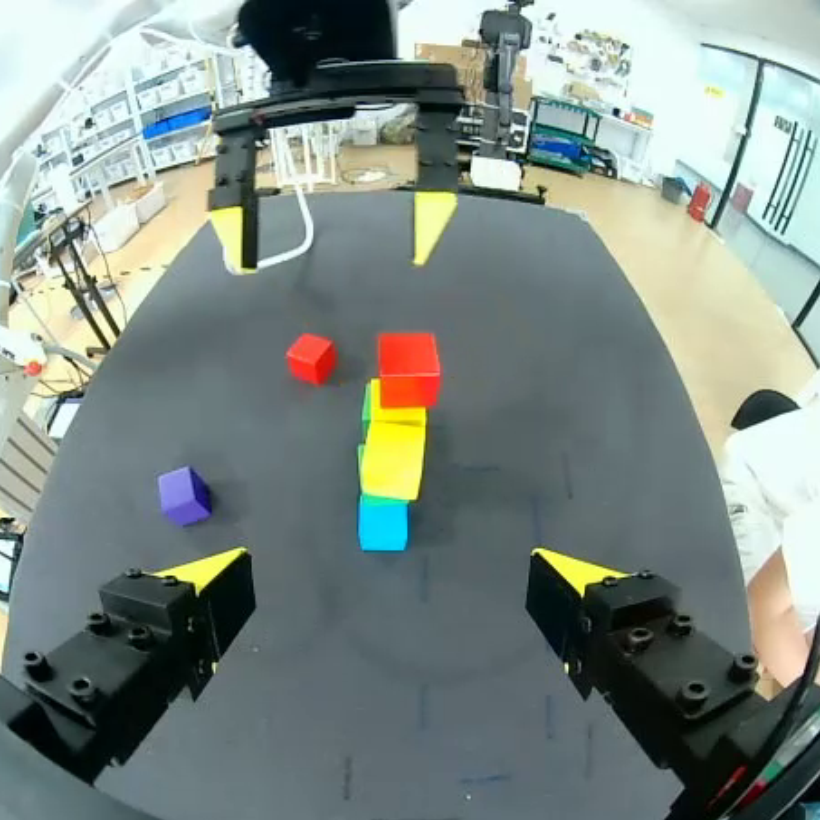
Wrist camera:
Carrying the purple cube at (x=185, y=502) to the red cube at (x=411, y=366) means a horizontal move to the right in the frame.
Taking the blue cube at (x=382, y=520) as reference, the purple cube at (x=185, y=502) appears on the left side in the photo.
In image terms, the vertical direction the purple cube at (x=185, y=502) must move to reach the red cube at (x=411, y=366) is up.
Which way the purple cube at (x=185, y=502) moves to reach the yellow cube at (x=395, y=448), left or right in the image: right.
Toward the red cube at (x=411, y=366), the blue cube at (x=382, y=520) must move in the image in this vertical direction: up.
